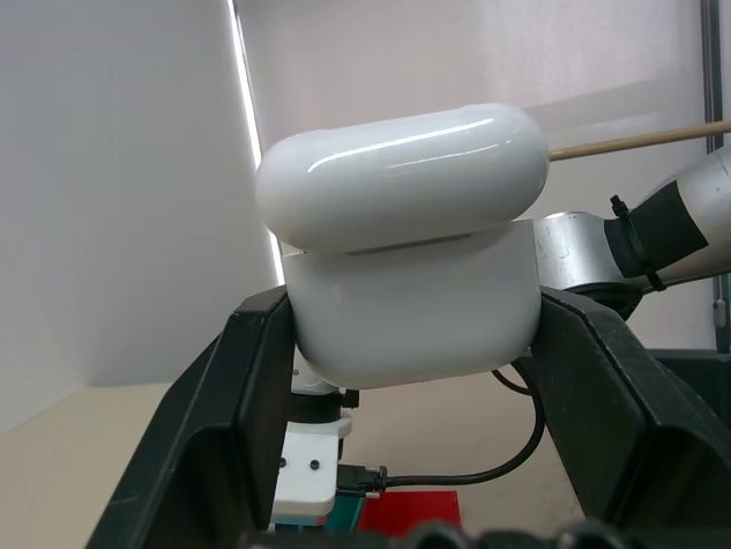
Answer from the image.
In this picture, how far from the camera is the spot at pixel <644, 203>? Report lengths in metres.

0.276 metres.

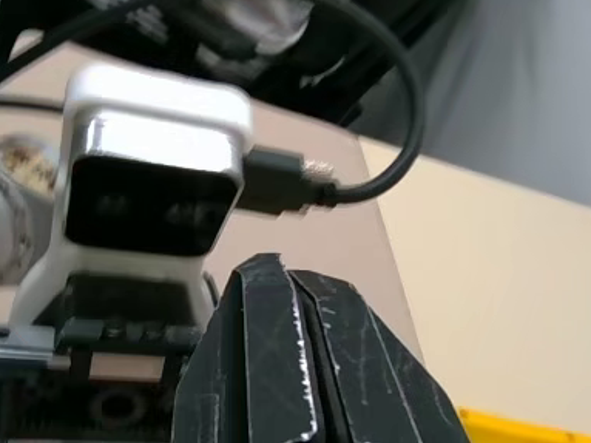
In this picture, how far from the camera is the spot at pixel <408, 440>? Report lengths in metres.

0.061 metres.

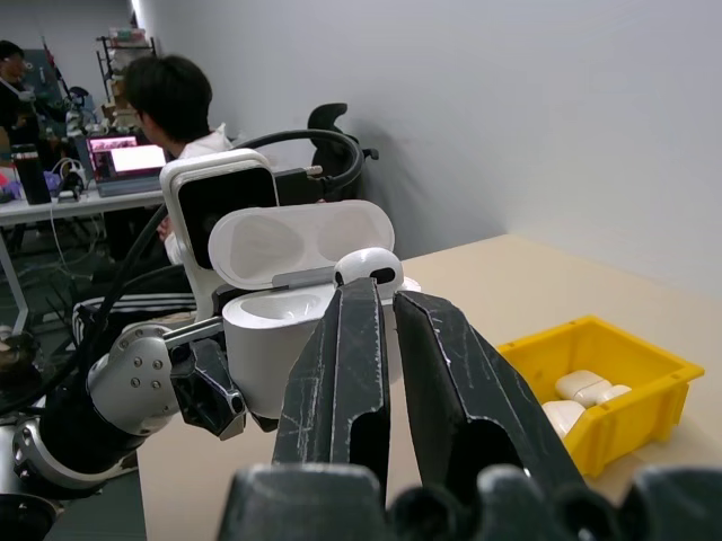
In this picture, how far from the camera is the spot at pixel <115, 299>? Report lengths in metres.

0.238 metres.

